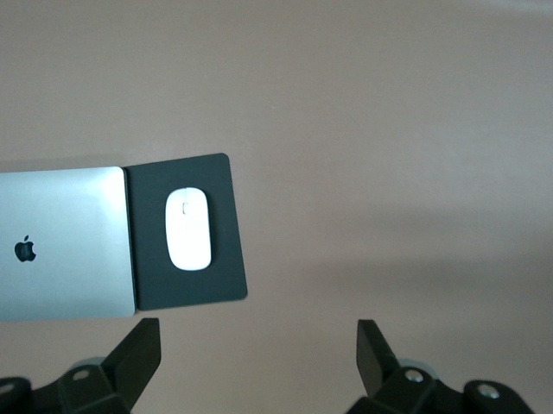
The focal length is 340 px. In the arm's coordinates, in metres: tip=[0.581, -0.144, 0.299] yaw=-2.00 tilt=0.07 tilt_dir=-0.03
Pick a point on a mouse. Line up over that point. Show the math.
Mouse: at (188, 228)
Where the gripper would land: (278, 250)
Offset right in the image ≈ -0.122 m
Offset up in the image ≈ 0.033 m
Image right, in the arm's axes = (cos(yaw), sin(yaw)) = (cos(-2.00), sin(-2.00)) = (-0.416, -0.909)
Image up, in the arm's axes = (-sin(yaw), cos(yaw)) = (0.909, -0.416)
Move = offset right × image right + offset up × image up = -0.122 × (-0.416, -0.909) + 0.033 × (0.909, -0.416) = (0.081, 0.097) m
New position = tip + move = (0.581, -0.144) + (0.081, 0.097) = (0.662, -0.047) m
Distance to move = √(0.081² + 0.097²) = 0.126 m
Lined up before the move (within 0.02 m)? 0.126 ≥ 0.02, so no
